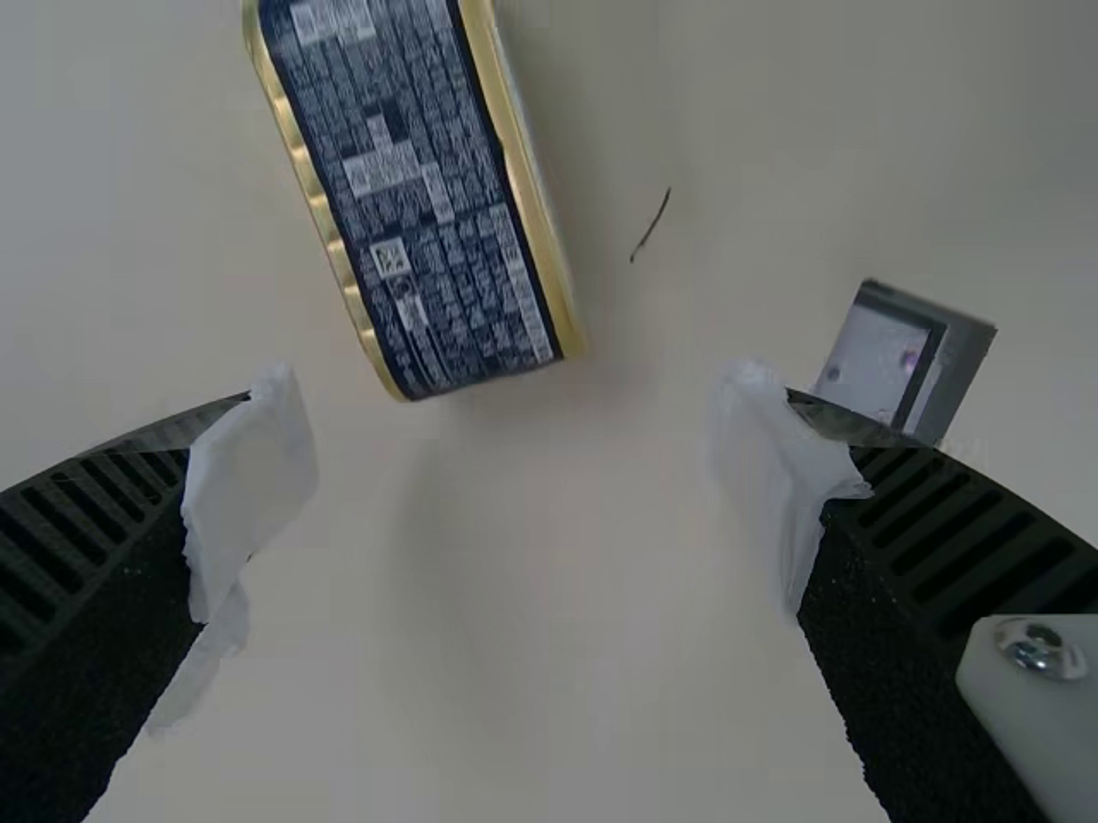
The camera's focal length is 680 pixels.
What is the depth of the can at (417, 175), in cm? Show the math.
Real size ≈ 4.8 cm
Endpoints: (309, 207), (528, 144)
Size in the image = √((528 - 309)² + (207 - 144)²) = 228 px
Distance = focal length × real size / size in the image = 680 × 4.8 / 228 = 14.3 cm
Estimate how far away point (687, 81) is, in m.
0.183
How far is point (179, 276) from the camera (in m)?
0.186
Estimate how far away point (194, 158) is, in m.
0.178
